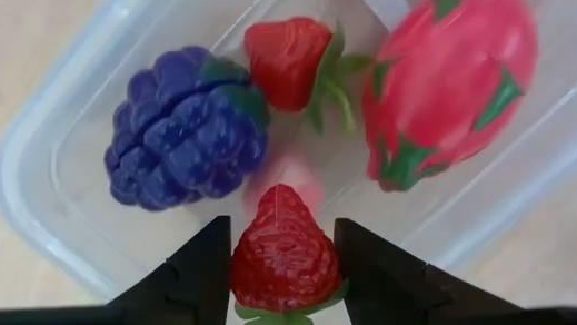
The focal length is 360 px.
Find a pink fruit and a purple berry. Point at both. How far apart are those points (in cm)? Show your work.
Pink fruit: at (450, 77), depth: about 10.1 cm
Purple berry: at (186, 127), depth: about 10.2 cm
Gap across the image: about 7.6 cm
Depth gap = 10.2 - 10.1 = 0.1 cm
Total distance = sqrt(gap across the image^2 + depth gap^2) = sqrt(7.6^2 + 0.1^2) = 7.6 cm
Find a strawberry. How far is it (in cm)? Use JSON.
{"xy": [282, 253], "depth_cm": 9.2}
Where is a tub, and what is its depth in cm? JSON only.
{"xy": [39, 212], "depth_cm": 15.5}
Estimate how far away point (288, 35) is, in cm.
11.4
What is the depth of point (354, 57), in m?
0.117
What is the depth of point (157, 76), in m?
0.106
